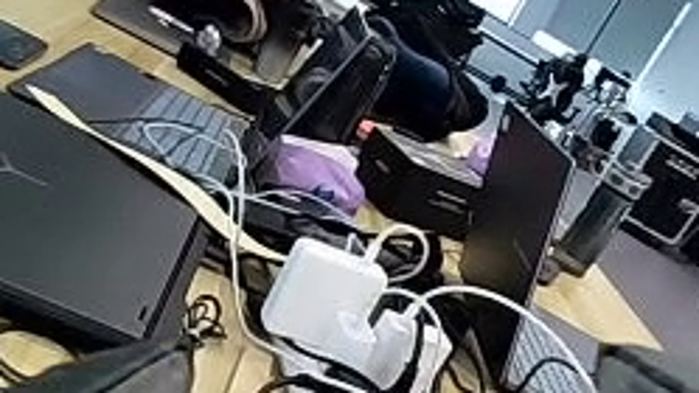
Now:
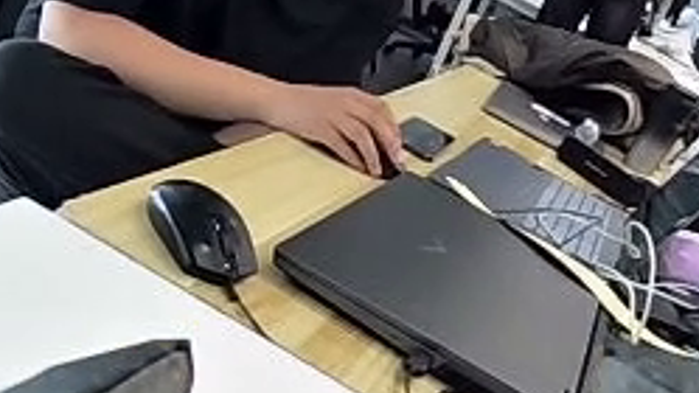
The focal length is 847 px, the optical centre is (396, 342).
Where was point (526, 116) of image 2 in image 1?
[142, 21]
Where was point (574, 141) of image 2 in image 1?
[192, 48]
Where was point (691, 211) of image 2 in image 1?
[293, 117]
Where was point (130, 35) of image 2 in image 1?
out of view
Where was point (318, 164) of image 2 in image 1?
out of view
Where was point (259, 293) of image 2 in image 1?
out of view
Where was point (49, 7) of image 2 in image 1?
out of view
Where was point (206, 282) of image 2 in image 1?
out of view
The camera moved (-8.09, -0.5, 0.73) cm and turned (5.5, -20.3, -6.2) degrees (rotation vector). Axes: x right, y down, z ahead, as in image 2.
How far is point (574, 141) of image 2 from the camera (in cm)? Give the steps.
Same point in image 1: (192, 48)
Lens distortion: small
With the camera's turn undone = (192, 48) rotated by (-5.5, 20.3, 6.2) degrees = (525, 137)
Parallax in x = 525 - 574 = -49 px
Pixels from centre = 525 - 396 = 129 px
Depth = (focal length × move right - pixels from centre × move ahead) / parallax = (847 × (-8.09) - 129 × 0.73) / (-49) = (-6852.23 - 94.17) / (-49) = -6946.4 / (-49) = 141.8 cm
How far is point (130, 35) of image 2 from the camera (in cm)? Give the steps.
Same point in image 1: out of view, so can't triangulate
Depth ≈ 90.0 cm
